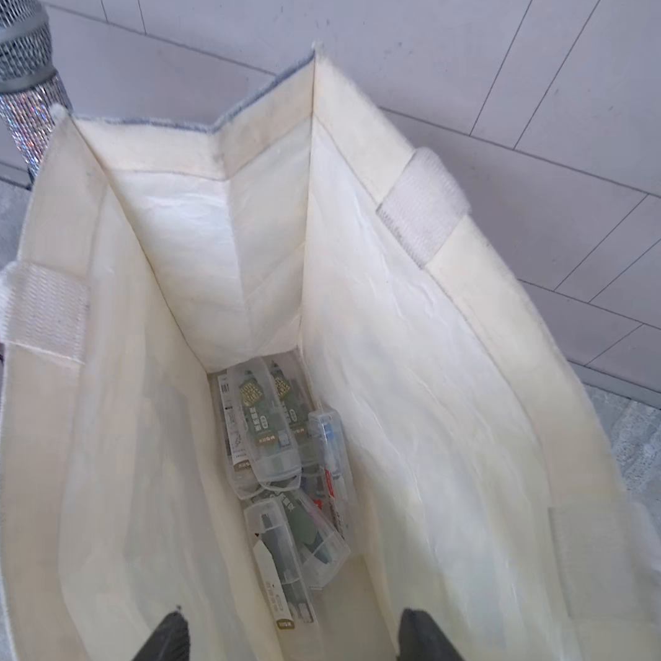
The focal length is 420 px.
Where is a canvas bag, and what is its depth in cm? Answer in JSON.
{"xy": [270, 231], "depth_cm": 27.7}
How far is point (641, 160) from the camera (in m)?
0.32
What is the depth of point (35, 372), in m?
0.17
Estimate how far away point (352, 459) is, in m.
0.38
